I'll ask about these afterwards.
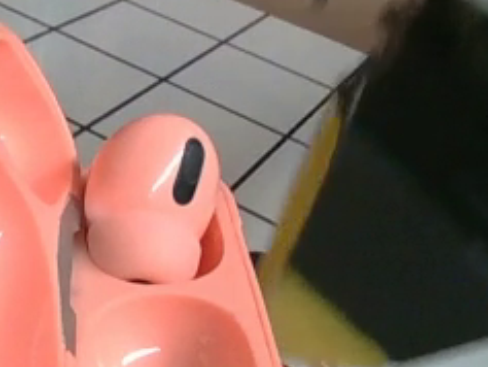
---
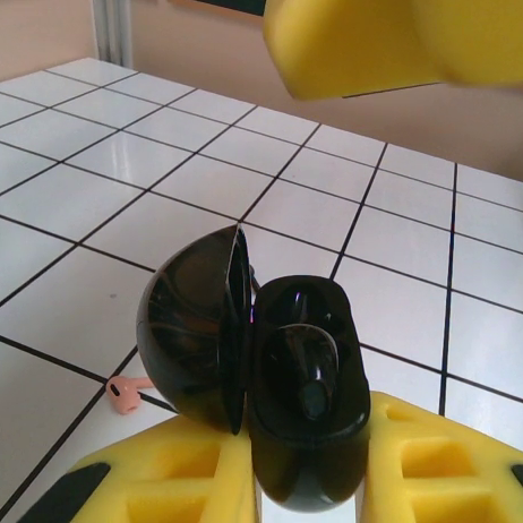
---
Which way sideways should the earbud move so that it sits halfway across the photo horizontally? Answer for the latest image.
right
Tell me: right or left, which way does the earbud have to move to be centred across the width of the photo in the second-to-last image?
right
